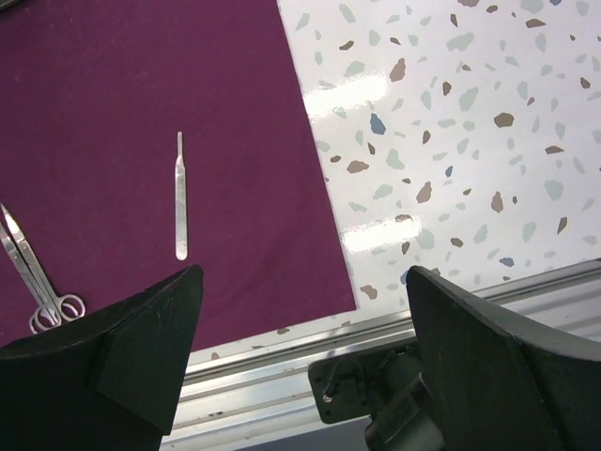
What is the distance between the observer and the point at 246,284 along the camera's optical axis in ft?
1.24

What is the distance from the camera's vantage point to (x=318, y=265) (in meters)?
0.38

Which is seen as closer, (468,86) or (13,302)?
(468,86)

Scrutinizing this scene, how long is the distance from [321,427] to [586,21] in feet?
1.58

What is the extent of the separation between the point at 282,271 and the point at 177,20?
0.26m

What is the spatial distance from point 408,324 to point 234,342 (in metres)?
0.18

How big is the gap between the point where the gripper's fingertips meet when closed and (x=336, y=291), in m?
0.24

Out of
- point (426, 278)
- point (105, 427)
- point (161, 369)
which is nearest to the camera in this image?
point (105, 427)

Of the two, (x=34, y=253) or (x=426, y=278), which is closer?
(x=426, y=278)

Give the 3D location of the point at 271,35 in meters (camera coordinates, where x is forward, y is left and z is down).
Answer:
(0.339, 0.033, -0.181)

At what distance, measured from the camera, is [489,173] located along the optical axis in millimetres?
364

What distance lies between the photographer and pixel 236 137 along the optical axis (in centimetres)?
35.4

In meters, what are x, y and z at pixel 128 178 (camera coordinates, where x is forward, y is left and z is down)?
(0.359, 0.176, -0.051)

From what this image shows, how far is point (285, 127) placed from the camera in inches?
13.89

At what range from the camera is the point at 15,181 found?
35.8 cm

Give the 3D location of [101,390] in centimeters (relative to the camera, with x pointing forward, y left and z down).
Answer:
(7.6, 4.3, 3.3)

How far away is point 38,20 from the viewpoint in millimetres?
334

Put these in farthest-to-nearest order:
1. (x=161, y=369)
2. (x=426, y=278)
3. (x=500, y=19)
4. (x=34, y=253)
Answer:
(x=34, y=253) → (x=500, y=19) → (x=426, y=278) → (x=161, y=369)

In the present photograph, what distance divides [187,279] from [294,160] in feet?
0.81

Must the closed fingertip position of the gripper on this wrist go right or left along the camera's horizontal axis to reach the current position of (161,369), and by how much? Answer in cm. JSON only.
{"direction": "left", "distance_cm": 4.1}

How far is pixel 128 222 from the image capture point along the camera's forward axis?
1.201 feet

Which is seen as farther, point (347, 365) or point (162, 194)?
point (347, 365)

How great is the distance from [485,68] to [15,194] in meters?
0.47

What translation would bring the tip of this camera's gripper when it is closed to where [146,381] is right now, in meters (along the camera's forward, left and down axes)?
(-0.052, 0.041, 0.022)

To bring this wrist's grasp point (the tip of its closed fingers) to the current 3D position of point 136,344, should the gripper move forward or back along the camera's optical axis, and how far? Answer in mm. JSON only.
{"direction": "back", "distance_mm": 59}

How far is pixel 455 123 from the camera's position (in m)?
0.35

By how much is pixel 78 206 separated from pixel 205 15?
220mm
